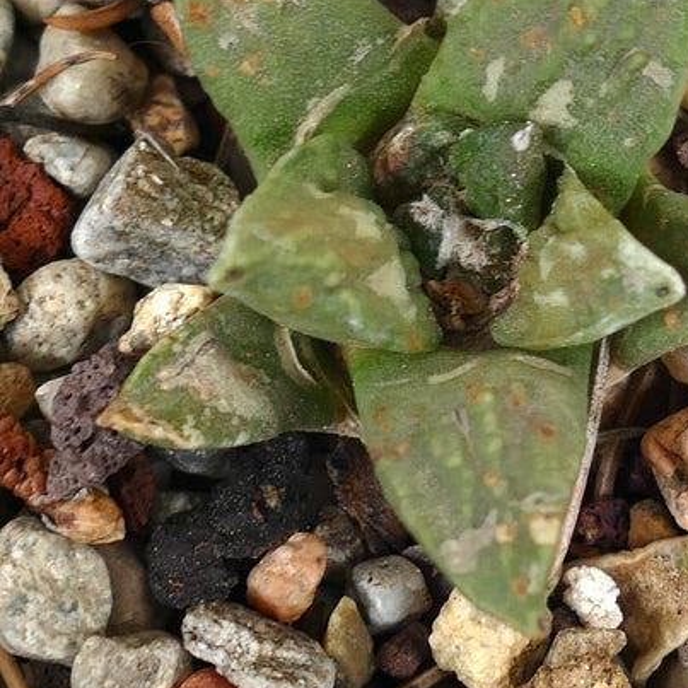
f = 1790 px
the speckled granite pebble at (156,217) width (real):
1.1 centimetres.
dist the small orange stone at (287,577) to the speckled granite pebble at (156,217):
2.9 centimetres.
